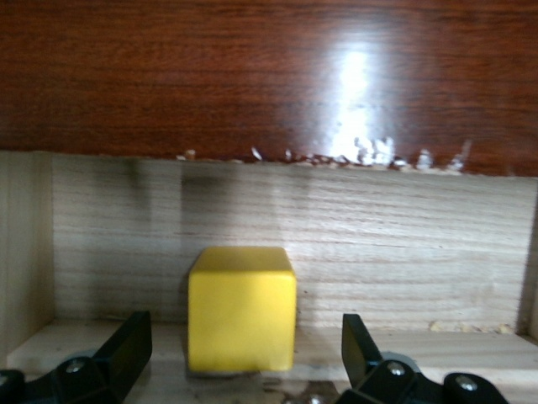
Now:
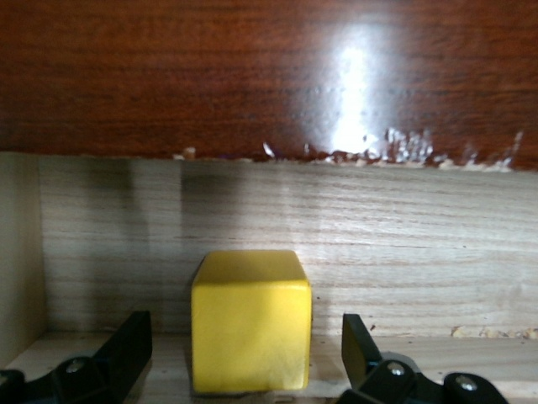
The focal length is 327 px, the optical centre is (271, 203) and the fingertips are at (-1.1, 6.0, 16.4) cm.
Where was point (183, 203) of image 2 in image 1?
[183, 202]
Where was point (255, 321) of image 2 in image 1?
[246, 307]
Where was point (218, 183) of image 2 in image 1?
[215, 184]
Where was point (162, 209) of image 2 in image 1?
[163, 207]
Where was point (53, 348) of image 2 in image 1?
[59, 334]
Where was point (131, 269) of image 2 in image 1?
[134, 262]
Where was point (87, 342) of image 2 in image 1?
[91, 328]
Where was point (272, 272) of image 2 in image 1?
[262, 264]
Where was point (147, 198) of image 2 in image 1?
[150, 197]
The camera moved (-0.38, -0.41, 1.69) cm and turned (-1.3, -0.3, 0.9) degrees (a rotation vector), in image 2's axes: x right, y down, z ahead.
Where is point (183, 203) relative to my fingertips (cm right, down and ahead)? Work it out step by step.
Same point in image 1: (183, 202)
Lens distortion: small
With the camera's turn undone = (183, 202) rotated by (1.3, 0.3, -0.9) degrees = (185, 196)
Parallax in y = 196 − 203 = -7 px, too small to triangulate
Depth ≈ 17.5 cm
Right of the camera = (x − centre x) × depth / focal length = (183 − 271) × 17.5 / 327 = -4.7 cm
Down from the camera = (y − centre y) × depth / focal length = (203 − 203) × 17.5 / 327 = 0.0 cm
From the fingertips = (right, down, depth) − fingertips = (-4.7, 0.0, 17.5) − (-1.1, 6.0, 16.4) = (-3.6, -6.0, 1.1) cm
If I closed now, would that point be between the fingertips? no
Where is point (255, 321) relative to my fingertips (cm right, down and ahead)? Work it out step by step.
Same point in image 1: (246, 307)
Lens distortion: small
With the camera's turn undone = (246, 307) rotated by (1.3, 0.3, -0.9) degrees = (249, 299)
Parallax in y = 299 − 321 = -22 px
Pixels from centre = 299 − 203 = 96 px
Depth = (focal length × move down − pixels from centre × move ahead) / parallax = (327 × (-0.41) − 96 × 1.69) / (-22) = (-134.07 − 162.24) / (-22) = -296.31 / (-22) = 13.5 cm
Right of the camera = (x − centre x) × depth / focal length = (255 − 271) × 13.5 / 327 = -0.7 cm
Down from the camera = (y − centre y) × depth / focal length = (321 − 203) × 13.5 / 327 = 4.9 cm
From the fingertips = (right, down, depth) − fingertips = (-0.7, 4.9, 13.5) − (-1.1, 6.0, 16.4) = (0.4, -1.1, -2.9) cm
If I closed now, would that point be between the fingertips? maybe
